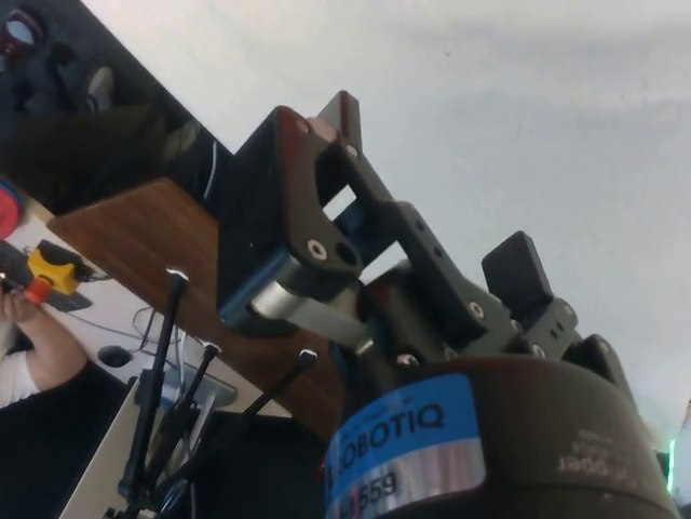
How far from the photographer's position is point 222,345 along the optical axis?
3.994ft

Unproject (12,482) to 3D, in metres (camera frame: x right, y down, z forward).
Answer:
(-1.192, 0.754, 2.356)

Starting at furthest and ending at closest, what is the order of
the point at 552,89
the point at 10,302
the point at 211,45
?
the point at 10,302 → the point at 211,45 → the point at 552,89

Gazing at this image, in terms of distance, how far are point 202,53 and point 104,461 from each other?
93.8 cm

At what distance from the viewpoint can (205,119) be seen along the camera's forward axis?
649 mm

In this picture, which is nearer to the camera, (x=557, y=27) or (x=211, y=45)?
(x=557, y=27)

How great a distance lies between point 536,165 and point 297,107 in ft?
0.697

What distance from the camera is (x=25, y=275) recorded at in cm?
135.1

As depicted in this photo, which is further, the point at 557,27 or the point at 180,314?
the point at 180,314

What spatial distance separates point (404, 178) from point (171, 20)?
0.797 feet

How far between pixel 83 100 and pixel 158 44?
1499 millimetres

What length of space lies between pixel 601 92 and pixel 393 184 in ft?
0.705

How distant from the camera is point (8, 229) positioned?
116.3 centimetres

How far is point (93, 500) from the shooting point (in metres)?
1.226

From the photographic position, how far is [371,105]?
0.550 metres

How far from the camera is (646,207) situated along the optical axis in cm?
53.0

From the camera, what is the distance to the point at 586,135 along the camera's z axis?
19.44 inches

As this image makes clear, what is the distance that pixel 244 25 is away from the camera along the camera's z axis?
20.88 inches

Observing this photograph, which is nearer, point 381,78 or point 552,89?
point 552,89

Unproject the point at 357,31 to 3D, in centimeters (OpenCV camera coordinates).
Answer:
(0.8, -17.8, 49.4)

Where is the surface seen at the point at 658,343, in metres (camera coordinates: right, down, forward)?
(0.315, 0.073, 0.671)

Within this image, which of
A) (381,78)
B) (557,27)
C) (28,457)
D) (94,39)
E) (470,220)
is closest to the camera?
(557,27)

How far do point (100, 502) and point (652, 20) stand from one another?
1204 millimetres
